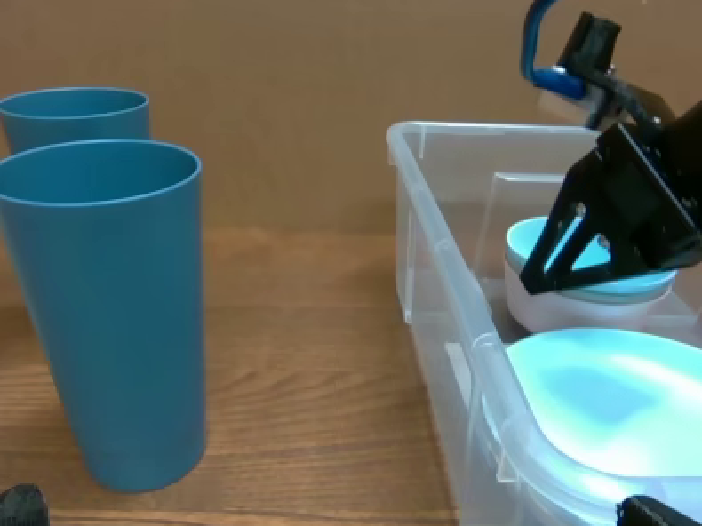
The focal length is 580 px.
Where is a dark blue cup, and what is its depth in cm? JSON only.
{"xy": [134, 390], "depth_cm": 26.6}
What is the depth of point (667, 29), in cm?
51.6
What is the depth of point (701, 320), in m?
0.464
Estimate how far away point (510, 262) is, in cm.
42.2
